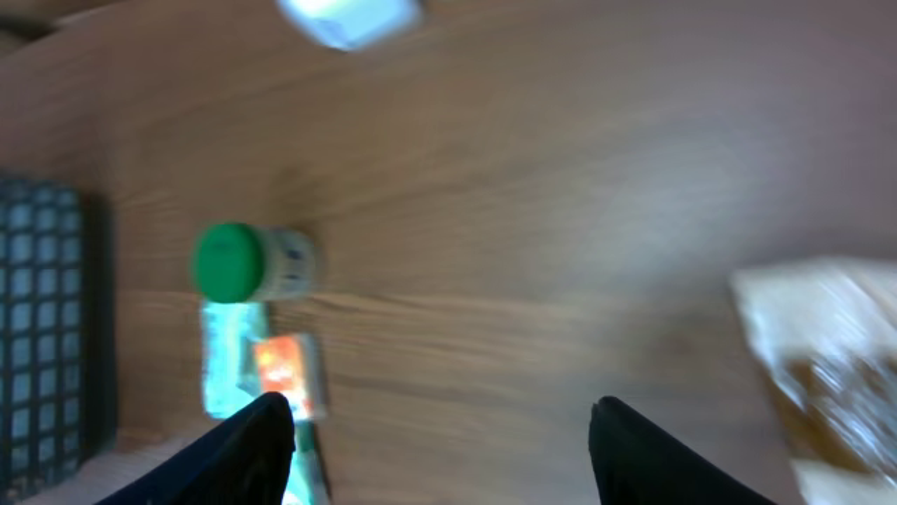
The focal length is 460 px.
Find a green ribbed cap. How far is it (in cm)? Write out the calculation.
Pixel: (229, 254)
Edges: (228, 223), (228, 302)
Size in pixels = 302 − 223 = 79 px
Actual size ≈ 6.2 cm
Distance from the camera = focal length × actual size ÷ size in pixels = 460 × 6.2 ÷ 79 = 36.1 cm
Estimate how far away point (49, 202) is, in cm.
50.2
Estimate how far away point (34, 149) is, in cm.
67.7
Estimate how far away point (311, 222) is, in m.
0.429
